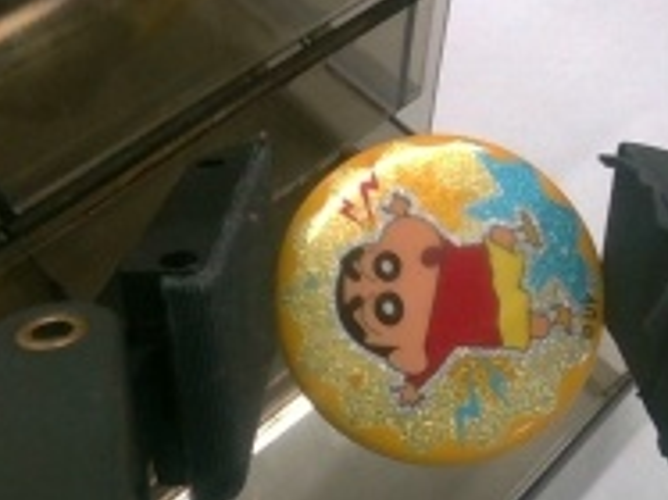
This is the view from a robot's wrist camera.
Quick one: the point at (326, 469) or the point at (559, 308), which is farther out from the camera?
Probably the point at (326, 469).

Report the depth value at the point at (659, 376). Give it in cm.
Close to 9.3 centimeters.

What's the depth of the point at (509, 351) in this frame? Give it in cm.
Estimated at 10.2 centimeters.

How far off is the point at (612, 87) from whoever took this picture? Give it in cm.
It's about 20.7 centimeters away.

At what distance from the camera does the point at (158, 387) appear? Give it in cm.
It's roughly 8.4 centimeters from the lens.

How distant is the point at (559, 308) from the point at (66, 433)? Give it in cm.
Around 6.6 centimeters.

